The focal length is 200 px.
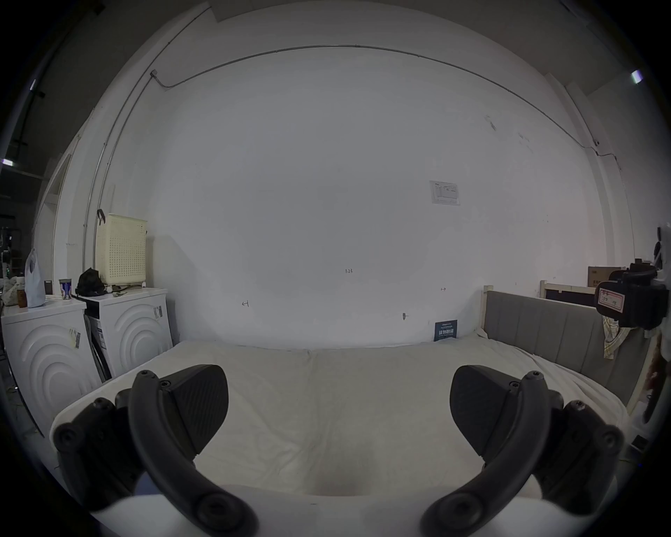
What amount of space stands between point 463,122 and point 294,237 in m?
1.685

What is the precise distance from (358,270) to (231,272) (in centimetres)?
79.6

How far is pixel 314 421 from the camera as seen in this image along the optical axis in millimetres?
498

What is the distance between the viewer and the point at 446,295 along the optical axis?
1160 mm

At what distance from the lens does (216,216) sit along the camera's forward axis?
1150 mm

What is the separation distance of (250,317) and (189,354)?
44.8cm

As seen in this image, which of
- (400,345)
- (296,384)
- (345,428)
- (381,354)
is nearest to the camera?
(345,428)

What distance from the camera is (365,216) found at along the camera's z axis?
115.4cm

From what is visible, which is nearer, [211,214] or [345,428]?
[345,428]

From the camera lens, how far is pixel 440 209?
1.156 metres

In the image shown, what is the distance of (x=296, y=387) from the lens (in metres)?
0.685

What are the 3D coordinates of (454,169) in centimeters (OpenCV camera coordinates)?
(84.8, -71.7, 115.2)

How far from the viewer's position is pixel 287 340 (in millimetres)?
1152

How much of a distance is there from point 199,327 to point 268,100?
5.853ft

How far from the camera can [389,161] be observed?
114.9cm

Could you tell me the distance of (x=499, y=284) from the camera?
3.810ft

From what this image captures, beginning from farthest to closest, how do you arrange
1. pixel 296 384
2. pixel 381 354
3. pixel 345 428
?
1. pixel 381 354
2. pixel 296 384
3. pixel 345 428

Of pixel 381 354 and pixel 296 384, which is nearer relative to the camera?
pixel 296 384

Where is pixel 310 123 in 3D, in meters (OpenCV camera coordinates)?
(-0.179, -1.008, 1.137)

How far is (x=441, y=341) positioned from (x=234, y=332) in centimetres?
133.8

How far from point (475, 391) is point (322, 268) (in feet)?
3.622

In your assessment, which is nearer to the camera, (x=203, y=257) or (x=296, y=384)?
(x=296, y=384)

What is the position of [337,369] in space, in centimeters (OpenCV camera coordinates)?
(0.8, 46.7, 85.4)
